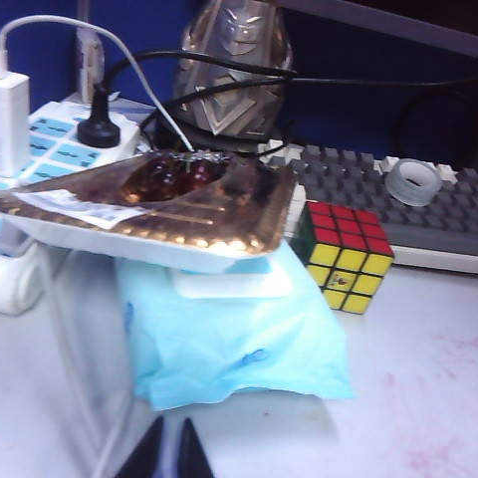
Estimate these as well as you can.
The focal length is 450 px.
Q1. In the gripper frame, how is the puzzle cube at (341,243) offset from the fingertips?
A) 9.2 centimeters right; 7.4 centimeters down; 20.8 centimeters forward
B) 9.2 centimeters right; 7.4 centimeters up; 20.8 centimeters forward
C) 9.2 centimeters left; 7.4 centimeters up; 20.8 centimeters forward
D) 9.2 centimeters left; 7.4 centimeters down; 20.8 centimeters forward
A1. A

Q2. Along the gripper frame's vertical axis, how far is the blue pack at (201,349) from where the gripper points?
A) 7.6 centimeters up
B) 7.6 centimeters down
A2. B

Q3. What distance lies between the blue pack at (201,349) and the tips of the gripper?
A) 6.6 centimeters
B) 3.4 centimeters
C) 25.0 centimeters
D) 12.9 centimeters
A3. D

